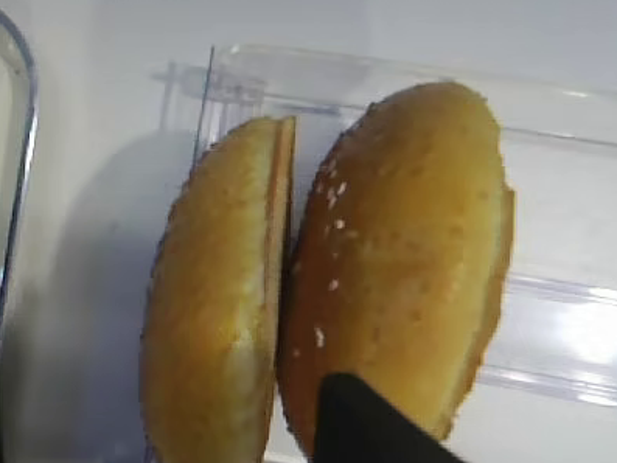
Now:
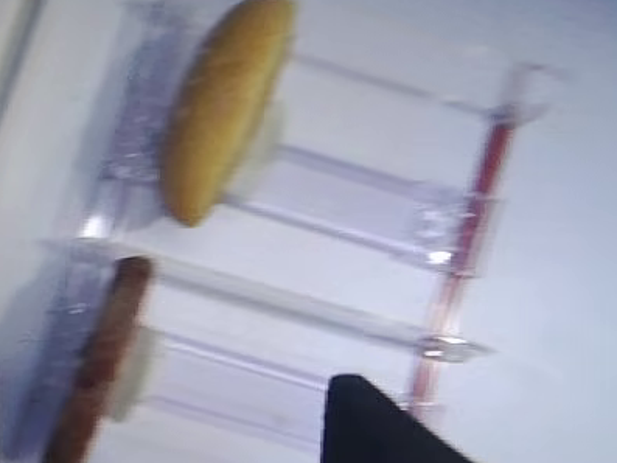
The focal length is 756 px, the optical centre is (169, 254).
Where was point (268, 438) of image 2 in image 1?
out of view
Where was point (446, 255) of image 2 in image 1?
out of view
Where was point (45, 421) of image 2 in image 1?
out of view
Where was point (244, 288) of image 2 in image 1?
out of view
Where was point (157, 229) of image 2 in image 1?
hidden
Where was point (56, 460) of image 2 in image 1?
out of view
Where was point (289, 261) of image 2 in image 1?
hidden
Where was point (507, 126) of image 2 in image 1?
out of view
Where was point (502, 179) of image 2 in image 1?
out of view
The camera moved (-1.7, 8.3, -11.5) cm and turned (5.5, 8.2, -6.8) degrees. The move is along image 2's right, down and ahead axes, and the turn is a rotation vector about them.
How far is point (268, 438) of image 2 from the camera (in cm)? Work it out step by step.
Match in image 1: out of view, so can't triangulate
Depth ≈ 34.9 cm
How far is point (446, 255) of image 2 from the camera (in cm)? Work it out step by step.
Match in image 1: out of view, so can't triangulate
Depth ≈ 35.6 cm
